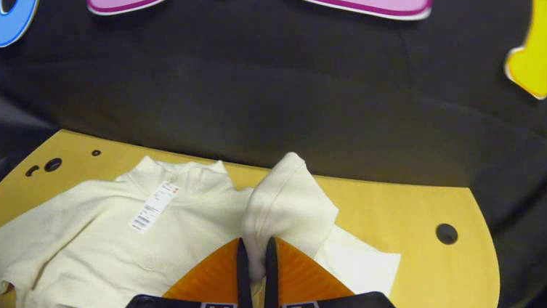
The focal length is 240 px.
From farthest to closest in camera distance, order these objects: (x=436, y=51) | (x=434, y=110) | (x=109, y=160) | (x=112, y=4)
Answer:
(x=109, y=160), (x=434, y=110), (x=436, y=51), (x=112, y=4)

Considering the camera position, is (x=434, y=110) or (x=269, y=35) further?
(x=434, y=110)

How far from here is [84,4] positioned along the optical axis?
0.514 ft

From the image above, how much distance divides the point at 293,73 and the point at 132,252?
1.130 feet

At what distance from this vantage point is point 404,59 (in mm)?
216

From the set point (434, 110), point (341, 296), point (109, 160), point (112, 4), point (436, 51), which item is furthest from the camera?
point (109, 160)

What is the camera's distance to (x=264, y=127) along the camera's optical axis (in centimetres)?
33.3

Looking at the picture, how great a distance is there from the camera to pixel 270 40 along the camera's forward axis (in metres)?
0.216

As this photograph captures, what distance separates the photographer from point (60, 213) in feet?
0.883

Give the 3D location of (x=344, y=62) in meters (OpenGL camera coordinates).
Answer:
(0.081, 0.113, -0.231)

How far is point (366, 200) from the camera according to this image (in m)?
0.387

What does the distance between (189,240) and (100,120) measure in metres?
0.317

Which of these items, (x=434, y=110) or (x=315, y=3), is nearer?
(x=315, y=3)

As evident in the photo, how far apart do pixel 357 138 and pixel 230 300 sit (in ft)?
1.008

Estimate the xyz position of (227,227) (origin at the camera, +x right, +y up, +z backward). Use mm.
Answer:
(-65, -121, -319)

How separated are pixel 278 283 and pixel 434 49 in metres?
0.294

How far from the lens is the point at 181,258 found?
0.268 metres

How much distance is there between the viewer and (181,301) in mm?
65

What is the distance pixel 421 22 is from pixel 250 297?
297mm

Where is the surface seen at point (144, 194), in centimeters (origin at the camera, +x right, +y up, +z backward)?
(-21.6, -8.2, -34.8)

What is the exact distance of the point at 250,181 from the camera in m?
0.404

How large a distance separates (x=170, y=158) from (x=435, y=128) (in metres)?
0.477
